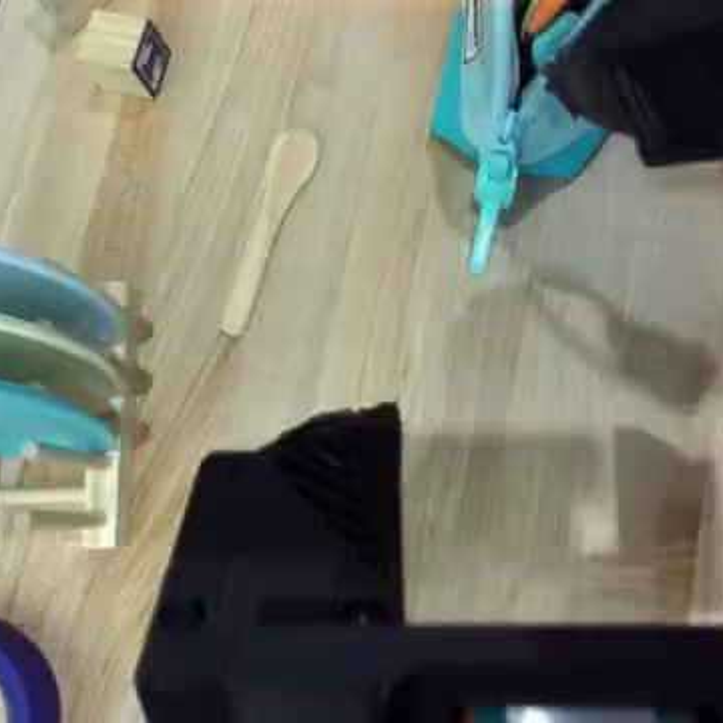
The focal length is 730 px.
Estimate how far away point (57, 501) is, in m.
0.341
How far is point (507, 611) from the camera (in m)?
0.325
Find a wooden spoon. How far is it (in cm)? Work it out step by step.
Position in the image: (296, 151)
Opposite edges: (223, 332), (303, 131)
Size in the image = sqrt((303 - 223)^2 + (332 - 131)^2) = 216 px
Real size ≈ 11.0 cm
Distance = focal length * real size / size in the image = 730 * 11.0 / 216 = 37.2 cm
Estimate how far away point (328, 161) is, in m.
0.373
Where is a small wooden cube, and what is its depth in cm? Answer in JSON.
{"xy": [125, 51], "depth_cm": 36.1}
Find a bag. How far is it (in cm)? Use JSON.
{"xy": [501, 121], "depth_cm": 30.7}
